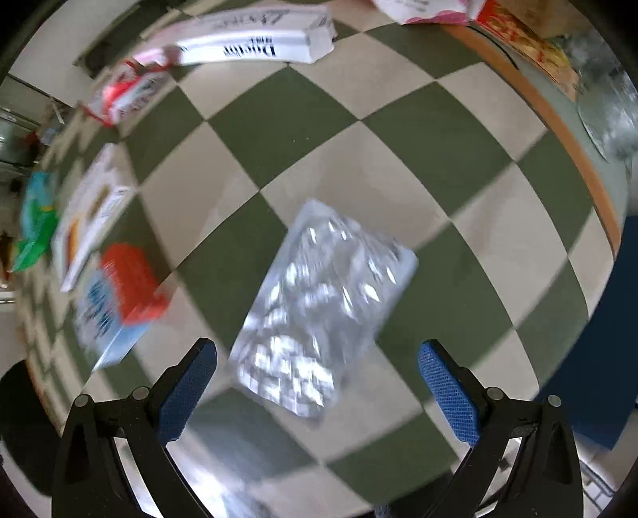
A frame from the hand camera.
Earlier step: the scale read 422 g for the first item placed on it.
**Question:** Tell me the distance between the green-and-white checked table near column 419, row 167 and the silver blister pack near column 319, row 311. (in mm) Reply in plain English.
**Answer:** Estimated: 97 mm.

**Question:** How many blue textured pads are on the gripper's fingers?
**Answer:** Two

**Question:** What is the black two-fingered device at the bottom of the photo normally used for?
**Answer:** It is used for gripping and picking up objects.

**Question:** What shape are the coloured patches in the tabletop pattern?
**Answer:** Squares or diamonds

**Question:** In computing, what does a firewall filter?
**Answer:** Network traffic

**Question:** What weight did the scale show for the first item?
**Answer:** The scale showed 422 g.

